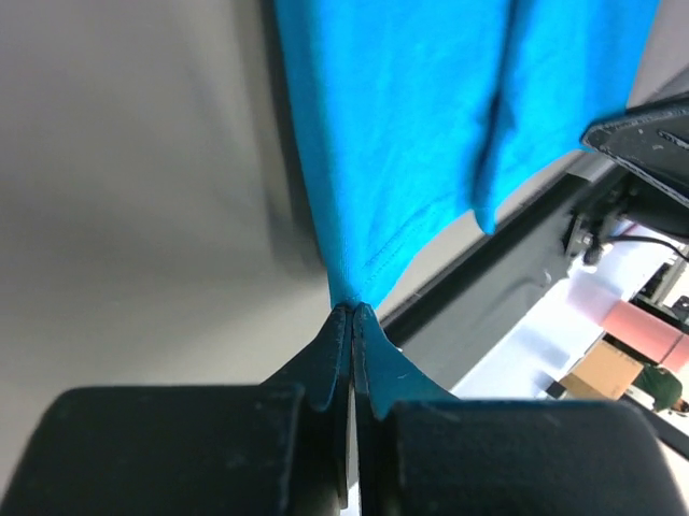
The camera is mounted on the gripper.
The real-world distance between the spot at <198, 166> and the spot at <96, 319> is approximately 5 cm.
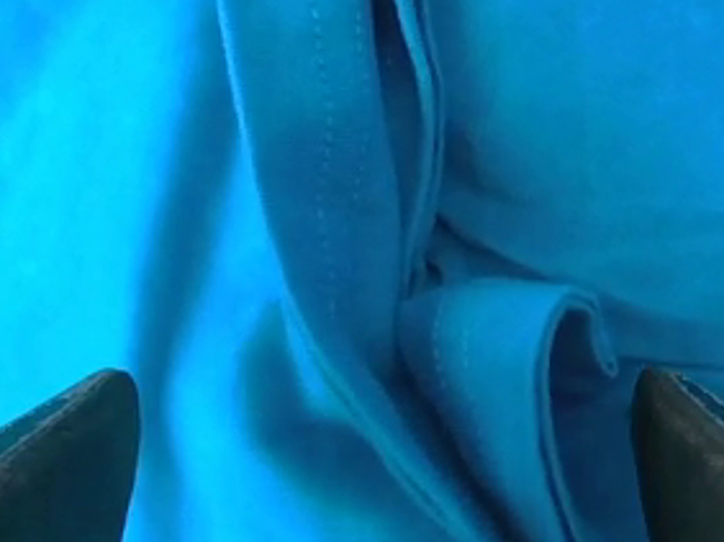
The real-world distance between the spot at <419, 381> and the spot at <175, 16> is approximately 7 cm.
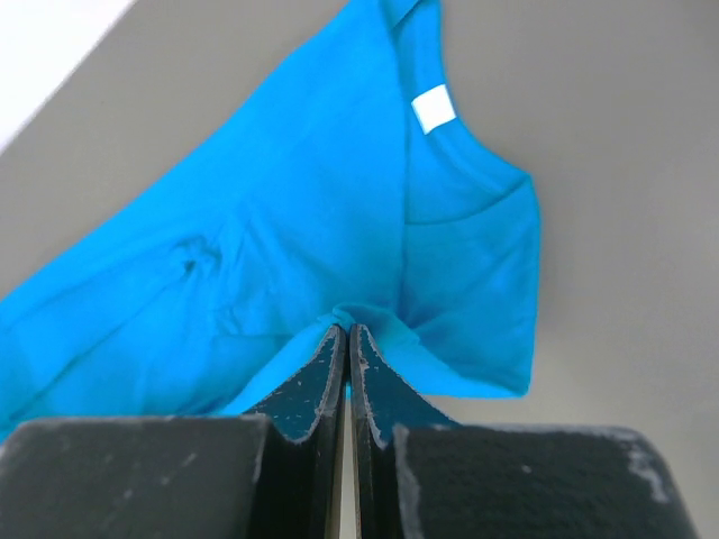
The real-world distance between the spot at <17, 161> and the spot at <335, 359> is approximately 53 cm.
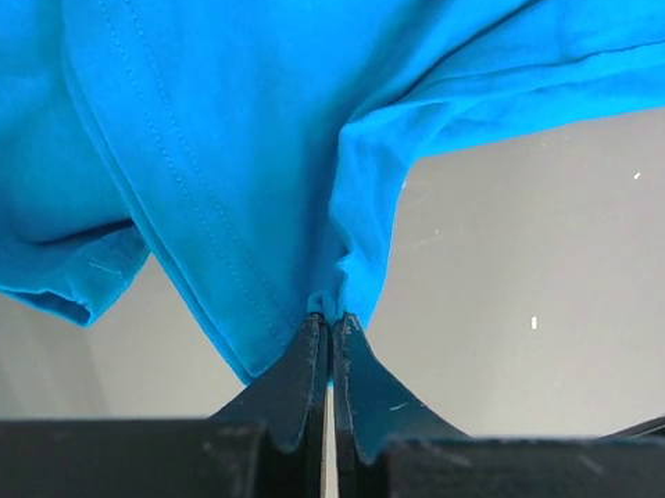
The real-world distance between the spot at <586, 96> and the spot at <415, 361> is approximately 14 cm.
